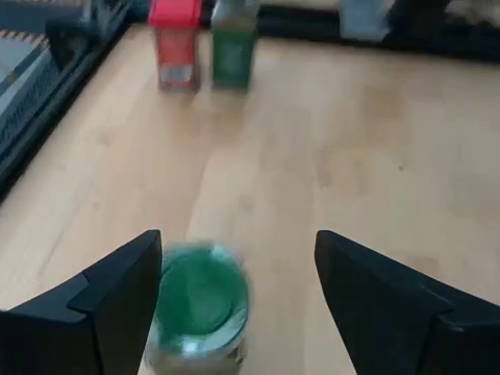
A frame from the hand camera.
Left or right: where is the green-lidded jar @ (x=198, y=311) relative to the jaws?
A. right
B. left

B

